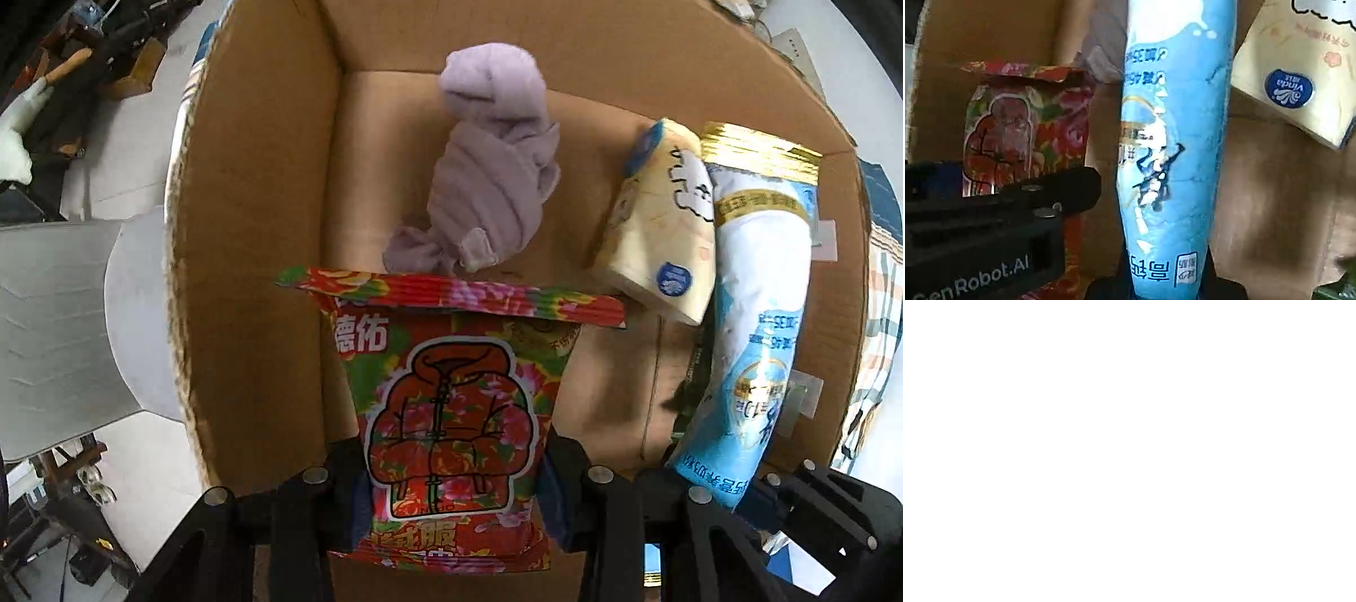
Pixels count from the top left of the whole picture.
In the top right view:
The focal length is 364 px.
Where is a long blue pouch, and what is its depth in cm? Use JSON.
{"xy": [1176, 86], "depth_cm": 7.8}
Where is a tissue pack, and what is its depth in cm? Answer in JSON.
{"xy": [1327, 42], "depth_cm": 14.2}
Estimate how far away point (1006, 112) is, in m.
0.146
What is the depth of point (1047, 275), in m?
0.089
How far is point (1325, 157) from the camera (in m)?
0.185
